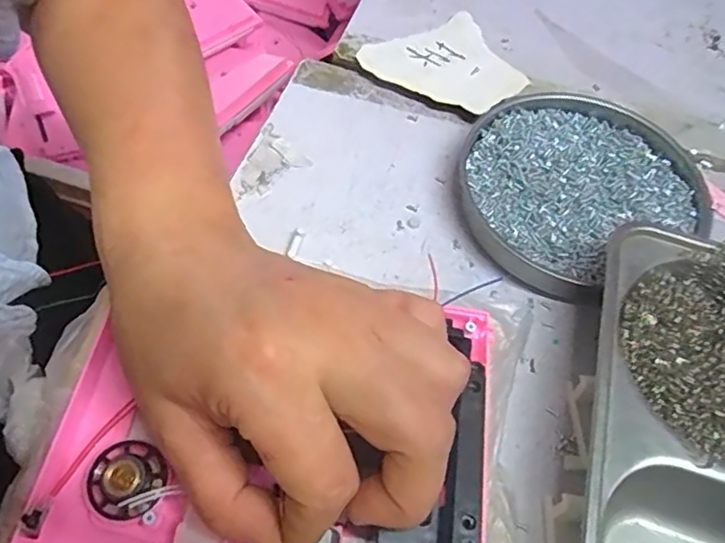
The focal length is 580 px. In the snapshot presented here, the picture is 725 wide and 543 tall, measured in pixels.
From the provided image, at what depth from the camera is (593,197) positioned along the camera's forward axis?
0.35m

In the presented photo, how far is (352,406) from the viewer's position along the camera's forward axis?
6.61 inches

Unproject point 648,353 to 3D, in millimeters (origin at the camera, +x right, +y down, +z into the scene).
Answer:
(127, 36, 261)

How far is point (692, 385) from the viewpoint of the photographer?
253 mm

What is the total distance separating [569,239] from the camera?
1.080 ft

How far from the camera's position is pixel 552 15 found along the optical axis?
1.443 feet

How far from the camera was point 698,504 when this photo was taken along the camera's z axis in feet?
0.80

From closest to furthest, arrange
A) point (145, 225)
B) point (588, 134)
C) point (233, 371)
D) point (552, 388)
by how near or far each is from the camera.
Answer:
point (233, 371) → point (145, 225) → point (552, 388) → point (588, 134)

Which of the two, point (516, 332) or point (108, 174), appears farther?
point (516, 332)

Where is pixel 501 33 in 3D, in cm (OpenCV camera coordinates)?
(10.1, -17.3, 42.4)

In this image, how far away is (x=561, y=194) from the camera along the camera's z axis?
0.35 meters

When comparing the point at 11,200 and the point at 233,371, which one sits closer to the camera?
the point at 233,371

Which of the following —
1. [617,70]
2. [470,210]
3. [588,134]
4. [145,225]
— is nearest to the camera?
[145,225]

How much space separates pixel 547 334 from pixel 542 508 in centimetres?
8.9

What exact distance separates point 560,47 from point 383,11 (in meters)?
0.13

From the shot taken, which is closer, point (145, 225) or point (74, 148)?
point (145, 225)

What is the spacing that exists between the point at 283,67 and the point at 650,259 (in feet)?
1.89

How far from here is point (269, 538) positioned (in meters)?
0.18

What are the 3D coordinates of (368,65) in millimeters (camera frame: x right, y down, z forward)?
(4, -138, 388)

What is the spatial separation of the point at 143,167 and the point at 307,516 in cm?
13.9

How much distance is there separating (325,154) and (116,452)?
0.686ft

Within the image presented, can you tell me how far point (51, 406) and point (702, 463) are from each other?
0.26m

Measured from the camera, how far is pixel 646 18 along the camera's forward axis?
0.44 meters
